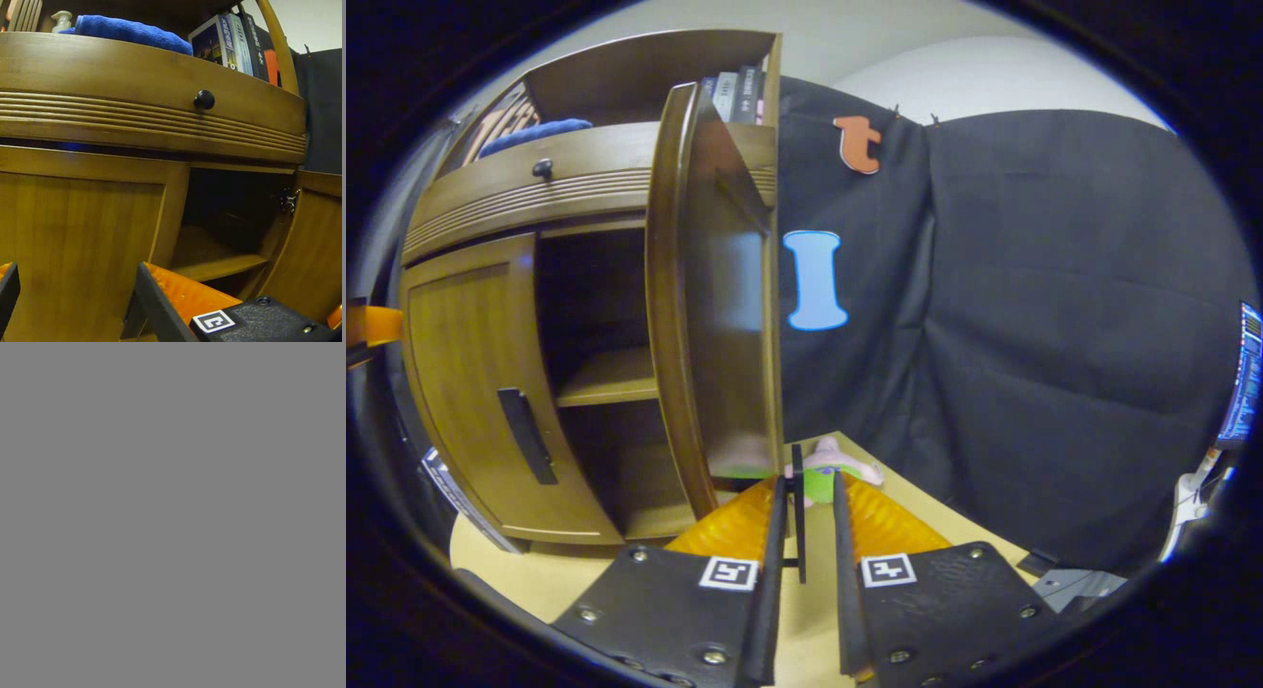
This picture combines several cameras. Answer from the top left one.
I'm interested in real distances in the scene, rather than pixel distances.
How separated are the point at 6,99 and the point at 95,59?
0.113m

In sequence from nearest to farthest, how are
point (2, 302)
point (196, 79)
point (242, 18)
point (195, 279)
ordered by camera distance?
point (2, 302)
point (196, 79)
point (195, 279)
point (242, 18)

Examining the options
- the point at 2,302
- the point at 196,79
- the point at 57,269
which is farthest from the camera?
the point at 196,79

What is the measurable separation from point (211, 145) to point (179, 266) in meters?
0.253

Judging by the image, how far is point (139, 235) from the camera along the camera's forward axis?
28.8 cm

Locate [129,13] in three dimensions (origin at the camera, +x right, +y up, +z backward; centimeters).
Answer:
(-7.6, 57.0, -59.7)

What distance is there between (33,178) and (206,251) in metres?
0.397

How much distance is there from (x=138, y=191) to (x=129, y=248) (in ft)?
0.289

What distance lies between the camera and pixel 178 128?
10.97 inches

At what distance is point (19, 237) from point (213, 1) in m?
0.801

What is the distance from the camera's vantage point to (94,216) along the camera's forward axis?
0.253 m

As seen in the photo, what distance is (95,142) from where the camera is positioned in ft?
0.779

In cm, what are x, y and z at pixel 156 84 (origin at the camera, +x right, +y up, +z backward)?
(-1.1, 11.5, -26.4)

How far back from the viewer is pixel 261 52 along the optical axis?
18.89 inches

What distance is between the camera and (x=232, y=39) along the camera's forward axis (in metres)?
0.478

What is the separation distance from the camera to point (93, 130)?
0.762ft

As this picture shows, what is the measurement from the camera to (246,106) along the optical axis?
0.330m

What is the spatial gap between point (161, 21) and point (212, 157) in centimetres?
63.1

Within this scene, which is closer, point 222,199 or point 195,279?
point 195,279

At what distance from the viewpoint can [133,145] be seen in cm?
25.7

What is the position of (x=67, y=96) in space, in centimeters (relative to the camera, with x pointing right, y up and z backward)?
(-10.4, 9.0, -21.6)

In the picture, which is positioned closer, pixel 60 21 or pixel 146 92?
pixel 146 92
